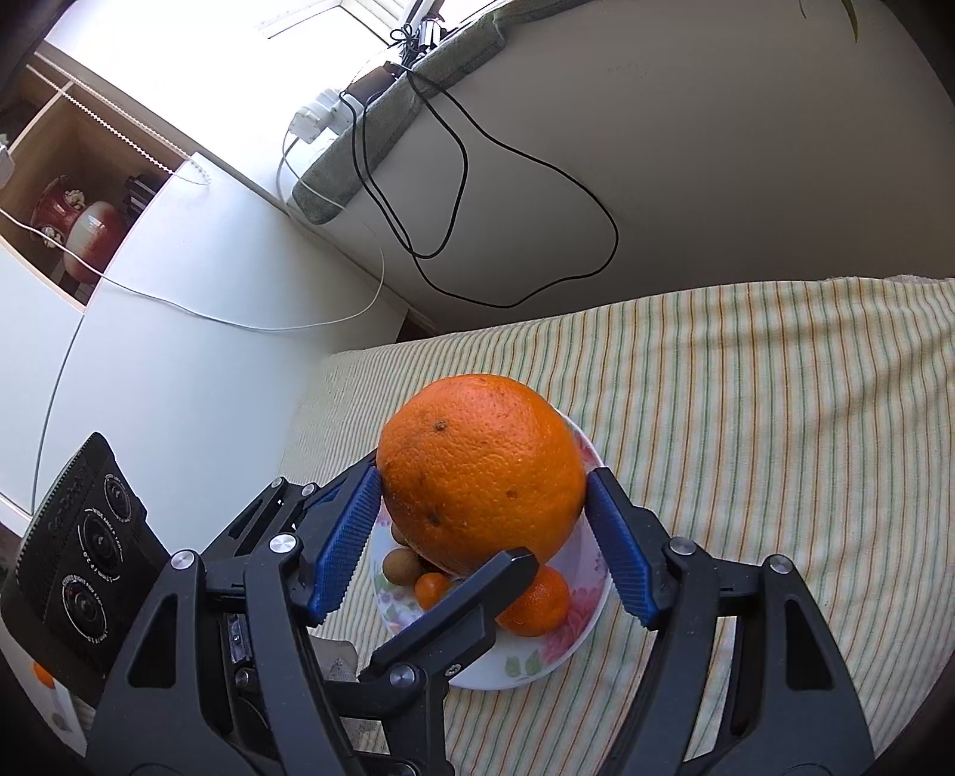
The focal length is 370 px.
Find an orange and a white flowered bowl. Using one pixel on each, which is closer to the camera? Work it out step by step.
Orange: pixel (478, 462), depth: about 9.7 cm
White flowered bowl: pixel (515, 661), depth: about 14.2 cm
Depths: 9.7 < 14.2
Closer to the camera: orange
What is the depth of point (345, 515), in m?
0.09
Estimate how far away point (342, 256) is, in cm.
58.4
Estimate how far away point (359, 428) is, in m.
0.37
